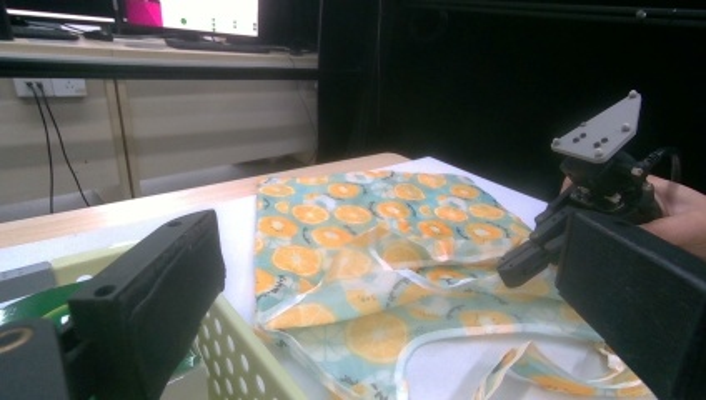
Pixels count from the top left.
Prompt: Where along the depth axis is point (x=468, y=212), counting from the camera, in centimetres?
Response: around 50.6cm

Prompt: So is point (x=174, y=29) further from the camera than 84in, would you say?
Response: no

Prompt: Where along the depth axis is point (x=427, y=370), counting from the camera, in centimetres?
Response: around 26.4cm

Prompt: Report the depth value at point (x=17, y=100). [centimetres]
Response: around 109.3cm

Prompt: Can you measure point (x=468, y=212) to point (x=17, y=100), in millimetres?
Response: around 1359mm

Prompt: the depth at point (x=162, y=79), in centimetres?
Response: around 105.1cm

